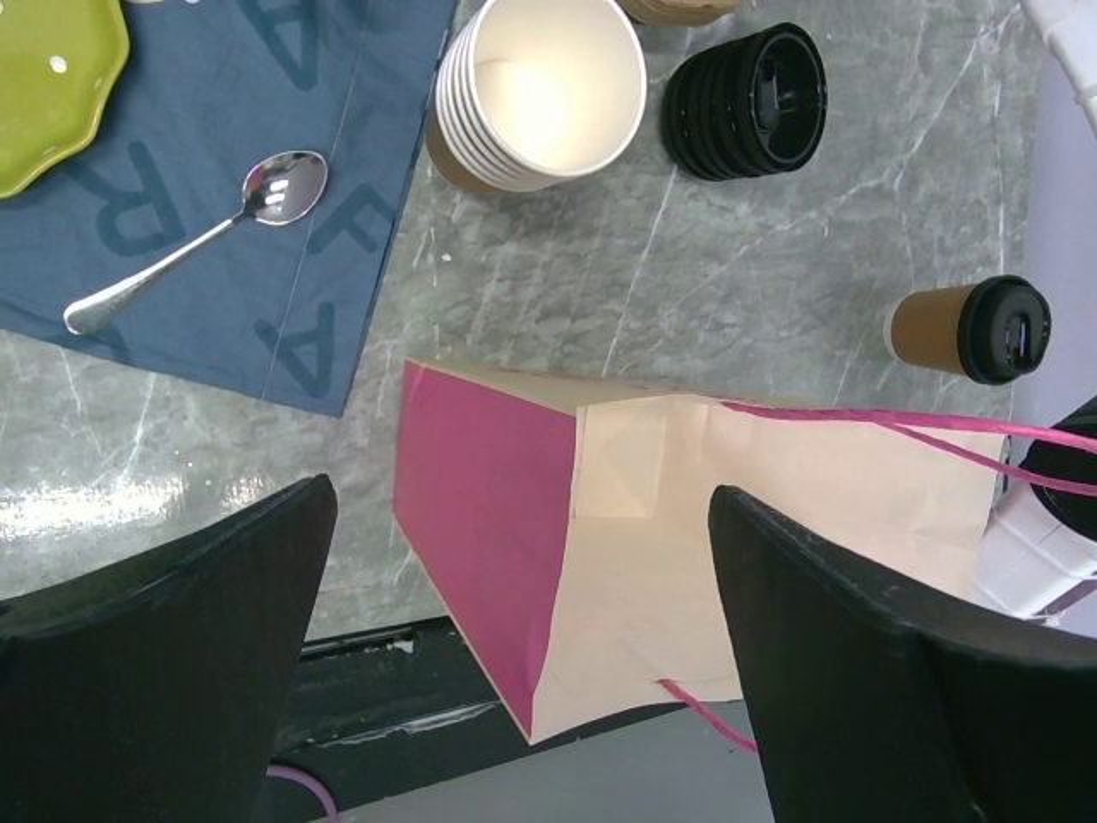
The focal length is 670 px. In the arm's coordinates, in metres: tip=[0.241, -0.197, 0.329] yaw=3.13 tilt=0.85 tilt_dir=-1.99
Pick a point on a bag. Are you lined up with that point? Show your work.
Bag: pixel (554, 492)
Going straight down, the gripper lands at: (341, 386)
Offset right in the picture ≈ 0.034 m
Offset up in the picture ≈ -0.016 m
Picture right, in the arm's axes = (cos(yaw), sin(yaw)) = (cos(3.13), sin(3.13)) = (-1.000, 0.012)
Picture up, in the arm's axes = (-sin(yaw), cos(yaw)) = (-0.012, -1.000)
Move = offset right × picture right + offset up × picture up = 0.034 × (-1.000, 0.012) + (-0.016) × (-0.012, -1.000) = (-0.034, 0.016) m
Target = tip + move = (0.241, -0.197) + (-0.034, 0.016) = (0.207, -0.181) m
Distance to move = √((-0.034)² + 0.016²) = 0.038 m
Lined up (within 0.02 m)? 0.038 ≥ 0.02, so no
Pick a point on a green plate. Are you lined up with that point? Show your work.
Green plate: pixel (62, 47)
Going straight down, the gripper lands at: (341, 386)
Offset right in the picture ≈ -0.138 m
Offset up in the picture ≈ 0.182 m
Picture right, in the arm's axes = (cos(yaw), sin(yaw)) = (cos(3.13), sin(3.13)) = (-1.000, 0.012)
Picture up, in the arm's axes = (-sin(yaw), cos(yaw)) = (-0.012, -1.000)
Move = offset right × picture right + offset up × picture up = -0.138 × (-1.000, 0.012) + 0.182 × (-0.012, -1.000) = (0.136, -0.184) m
Target = tip + move = (0.241, -0.197) + (0.136, -0.184) = (0.377, -0.381) m
Distance to move = √(0.136² + (-0.184)²) = 0.229 m
Lined up (within 0.02 m)? 0.229 ≥ 0.02, so no
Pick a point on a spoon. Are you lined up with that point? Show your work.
Spoon: pixel (283, 187)
Going straight down, the gripper lands at: (341, 386)
Offset right in the picture ≈ -0.032 m
Offset up in the picture ≈ 0.120 m
Picture right, in the arm's axes = (cos(yaw), sin(yaw)) = (cos(3.13), sin(3.13)) = (-1.000, 0.012)
Picture up, in the arm's axes = (-sin(yaw), cos(yaw)) = (-0.012, -1.000)
Move = offset right × picture right + offset up × picture up = -0.032 × (-1.000, 0.012) + 0.120 × (-0.012, -1.000) = (0.031, -0.120) m
Target = tip + move = (0.241, -0.197) + (0.031, -0.120) = (0.272, -0.317) m
Distance to move = √(0.031² + (-0.120)²) = 0.124 m
Lined up (within 0.02 m)? 0.124 ≥ 0.02, so no
